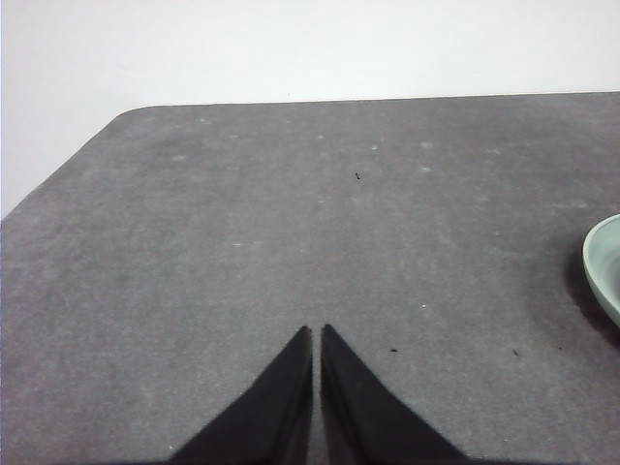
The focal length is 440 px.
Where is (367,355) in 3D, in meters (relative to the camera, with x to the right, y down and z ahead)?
(0.030, 0.074, 0.266)

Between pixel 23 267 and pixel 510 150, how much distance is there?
1.649ft

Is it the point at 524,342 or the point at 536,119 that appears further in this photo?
the point at 536,119

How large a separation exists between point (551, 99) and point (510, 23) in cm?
13.2

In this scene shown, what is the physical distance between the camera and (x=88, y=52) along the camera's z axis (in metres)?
0.642

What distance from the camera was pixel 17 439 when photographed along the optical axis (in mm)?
224

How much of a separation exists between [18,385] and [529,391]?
0.288 metres

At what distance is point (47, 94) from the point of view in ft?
2.192

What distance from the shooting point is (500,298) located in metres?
0.305

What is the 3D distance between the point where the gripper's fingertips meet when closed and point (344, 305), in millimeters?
182

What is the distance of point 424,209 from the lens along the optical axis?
409 mm

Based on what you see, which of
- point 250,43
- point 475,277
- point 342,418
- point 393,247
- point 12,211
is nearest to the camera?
point 342,418

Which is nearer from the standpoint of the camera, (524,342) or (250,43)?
(524,342)

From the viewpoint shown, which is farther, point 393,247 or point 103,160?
point 103,160

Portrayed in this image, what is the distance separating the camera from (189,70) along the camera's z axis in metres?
0.661

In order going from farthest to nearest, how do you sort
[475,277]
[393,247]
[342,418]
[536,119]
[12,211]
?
[536,119], [12,211], [393,247], [475,277], [342,418]

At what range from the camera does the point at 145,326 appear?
0.951 feet

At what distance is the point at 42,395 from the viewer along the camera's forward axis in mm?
247

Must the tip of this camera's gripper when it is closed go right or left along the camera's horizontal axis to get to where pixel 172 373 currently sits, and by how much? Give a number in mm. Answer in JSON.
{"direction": "left", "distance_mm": 85}

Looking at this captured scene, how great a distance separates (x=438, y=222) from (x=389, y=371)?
175 millimetres

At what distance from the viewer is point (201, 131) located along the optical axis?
59.8cm

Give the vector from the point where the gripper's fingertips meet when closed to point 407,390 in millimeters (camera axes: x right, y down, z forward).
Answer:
(49, 58, 122)

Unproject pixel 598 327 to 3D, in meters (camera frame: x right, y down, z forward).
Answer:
(0.179, 0.061, 0.281)

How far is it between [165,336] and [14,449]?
0.094 m

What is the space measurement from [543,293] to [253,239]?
0.225 metres

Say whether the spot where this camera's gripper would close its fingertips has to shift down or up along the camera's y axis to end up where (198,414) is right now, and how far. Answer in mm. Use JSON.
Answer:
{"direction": "down", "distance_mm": 67}

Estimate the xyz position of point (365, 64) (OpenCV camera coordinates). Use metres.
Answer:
(0.073, -0.255, 0.667)
